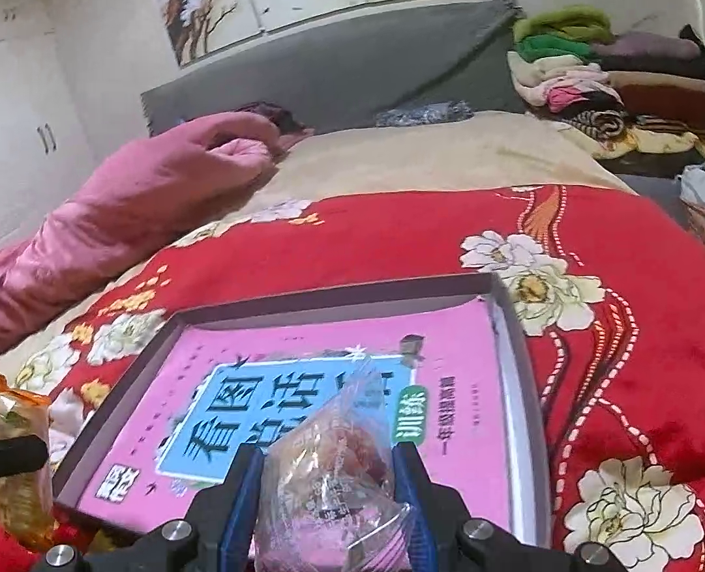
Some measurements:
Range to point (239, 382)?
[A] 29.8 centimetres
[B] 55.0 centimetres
A
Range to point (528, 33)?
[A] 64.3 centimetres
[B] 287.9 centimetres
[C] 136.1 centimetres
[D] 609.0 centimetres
C
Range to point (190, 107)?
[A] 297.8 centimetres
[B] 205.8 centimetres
B
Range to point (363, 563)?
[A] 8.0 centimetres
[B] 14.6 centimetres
A
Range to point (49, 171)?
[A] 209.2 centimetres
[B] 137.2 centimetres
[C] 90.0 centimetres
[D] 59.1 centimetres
A
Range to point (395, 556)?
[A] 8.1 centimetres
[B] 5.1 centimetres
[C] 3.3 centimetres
A
